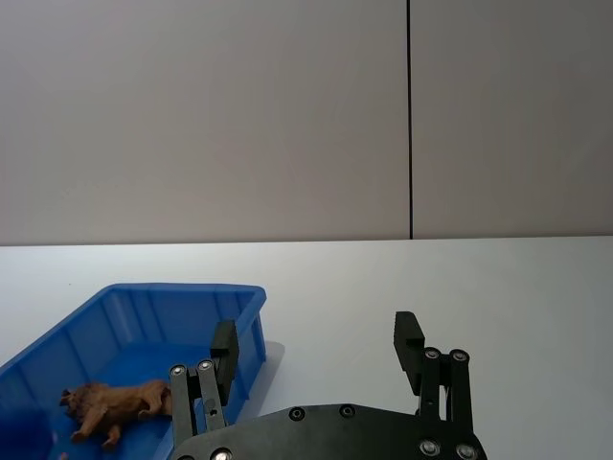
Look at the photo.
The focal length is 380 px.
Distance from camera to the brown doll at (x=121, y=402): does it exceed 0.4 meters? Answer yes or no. no
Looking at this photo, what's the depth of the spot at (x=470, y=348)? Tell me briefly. The estimated depth of the spot at (x=470, y=348) from the camera is 0.352 meters.
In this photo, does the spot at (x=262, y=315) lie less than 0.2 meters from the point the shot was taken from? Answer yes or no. no
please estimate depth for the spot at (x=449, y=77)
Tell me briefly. The camera sees the spot at (x=449, y=77) at a depth of 0.481 meters.
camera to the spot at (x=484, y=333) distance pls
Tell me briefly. The distance between the lens and the spot at (x=484, y=333) is 0.369 meters.
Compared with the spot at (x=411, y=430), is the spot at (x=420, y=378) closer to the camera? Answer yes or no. no
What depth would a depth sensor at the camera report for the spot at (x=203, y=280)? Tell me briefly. The depth of the spot at (x=203, y=280) is 0.531 meters.
